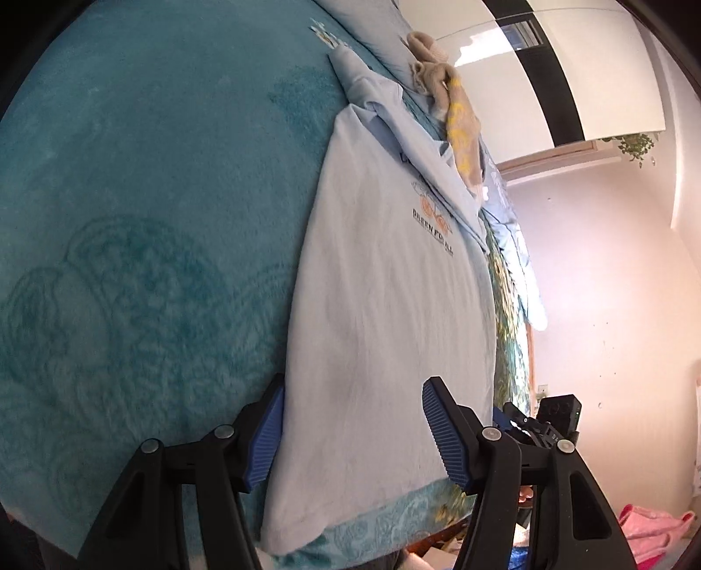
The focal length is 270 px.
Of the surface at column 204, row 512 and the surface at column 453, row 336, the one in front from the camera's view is the surface at column 204, row 512.
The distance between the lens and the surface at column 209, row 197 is 9.8 cm.
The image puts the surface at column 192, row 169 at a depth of 9.1 cm.
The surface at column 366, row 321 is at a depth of 15.7 cm.
